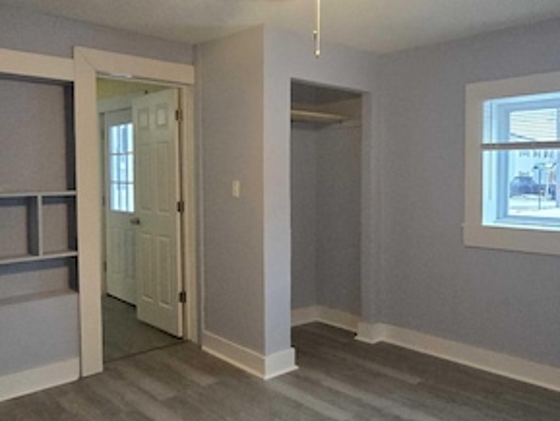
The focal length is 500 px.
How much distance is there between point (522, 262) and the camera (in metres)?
3.39

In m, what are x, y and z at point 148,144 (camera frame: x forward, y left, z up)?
(4.40, 1.15, 0.58)

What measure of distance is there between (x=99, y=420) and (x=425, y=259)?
2536 millimetres

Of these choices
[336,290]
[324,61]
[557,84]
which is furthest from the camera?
[336,290]

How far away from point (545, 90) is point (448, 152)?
0.78 metres

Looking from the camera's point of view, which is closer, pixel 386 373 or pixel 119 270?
pixel 386 373

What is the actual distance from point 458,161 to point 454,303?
106 cm

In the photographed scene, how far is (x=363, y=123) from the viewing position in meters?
4.15

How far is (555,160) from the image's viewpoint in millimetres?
3372

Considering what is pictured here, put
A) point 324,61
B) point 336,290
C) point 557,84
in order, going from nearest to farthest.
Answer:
point 557,84 → point 324,61 → point 336,290

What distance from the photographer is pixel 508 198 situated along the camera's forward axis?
11.9ft

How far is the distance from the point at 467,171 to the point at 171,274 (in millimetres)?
2492

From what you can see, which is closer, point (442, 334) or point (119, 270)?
point (442, 334)

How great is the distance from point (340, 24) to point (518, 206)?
5.98 feet

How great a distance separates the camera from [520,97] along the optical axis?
336 cm

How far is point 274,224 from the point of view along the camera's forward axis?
348cm

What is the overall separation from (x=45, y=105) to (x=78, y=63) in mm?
390

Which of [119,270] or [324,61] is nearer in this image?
[324,61]

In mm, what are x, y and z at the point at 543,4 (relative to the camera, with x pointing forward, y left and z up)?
(2910, -1564, 1218)

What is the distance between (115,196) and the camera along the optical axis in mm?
5213

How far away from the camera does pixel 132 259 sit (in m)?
4.98

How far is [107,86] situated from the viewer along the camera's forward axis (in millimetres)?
5085

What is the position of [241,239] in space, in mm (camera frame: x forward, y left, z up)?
(3636, 278, -210)
